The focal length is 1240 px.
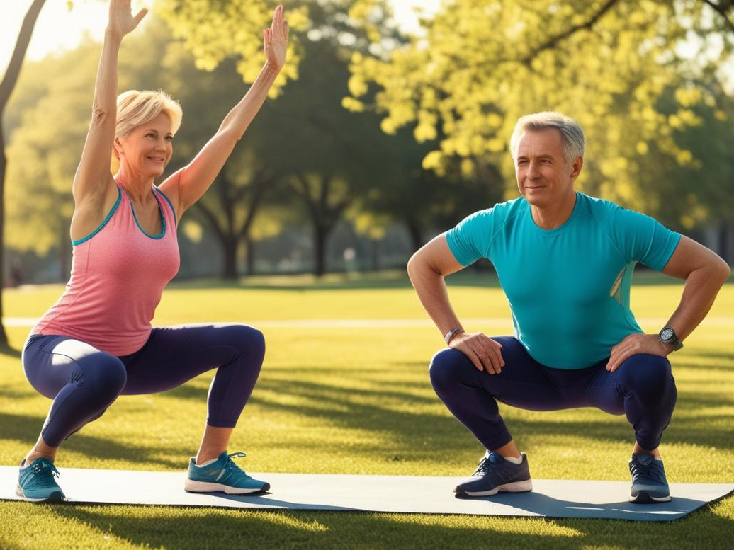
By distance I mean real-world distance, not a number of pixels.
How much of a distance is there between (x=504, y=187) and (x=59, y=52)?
24970 mm

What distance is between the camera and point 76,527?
4.94 m

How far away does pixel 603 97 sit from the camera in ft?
80.4

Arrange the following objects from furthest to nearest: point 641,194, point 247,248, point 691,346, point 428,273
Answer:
point 247,248
point 641,194
point 691,346
point 428,273

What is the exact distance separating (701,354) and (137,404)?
8.51 m

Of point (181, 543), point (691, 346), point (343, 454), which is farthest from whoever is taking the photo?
point (691, 346)

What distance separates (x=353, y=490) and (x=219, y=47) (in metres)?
15.0

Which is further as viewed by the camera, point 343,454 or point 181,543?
point 343,454

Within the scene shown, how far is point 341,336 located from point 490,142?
16.4 feet

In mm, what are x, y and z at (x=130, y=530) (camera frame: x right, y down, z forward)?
(-948, 1023, 4921)

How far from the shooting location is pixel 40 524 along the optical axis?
196 inches

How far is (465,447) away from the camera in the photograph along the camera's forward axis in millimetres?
7993

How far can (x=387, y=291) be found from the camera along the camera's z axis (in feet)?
145

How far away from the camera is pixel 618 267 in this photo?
5.41 metres

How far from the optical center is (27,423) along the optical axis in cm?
933

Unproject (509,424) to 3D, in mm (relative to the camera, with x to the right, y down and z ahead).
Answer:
(1082, 1134, 9446)

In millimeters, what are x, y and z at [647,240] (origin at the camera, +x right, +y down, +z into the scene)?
(1203, -149, 5355)

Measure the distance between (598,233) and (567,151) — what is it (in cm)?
38

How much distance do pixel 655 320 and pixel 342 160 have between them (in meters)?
30.3

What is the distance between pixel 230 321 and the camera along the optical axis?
1162 inches

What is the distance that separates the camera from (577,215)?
5.49 metres

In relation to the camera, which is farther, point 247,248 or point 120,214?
point 247,248

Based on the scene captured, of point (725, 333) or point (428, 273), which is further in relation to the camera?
point (725, 333)
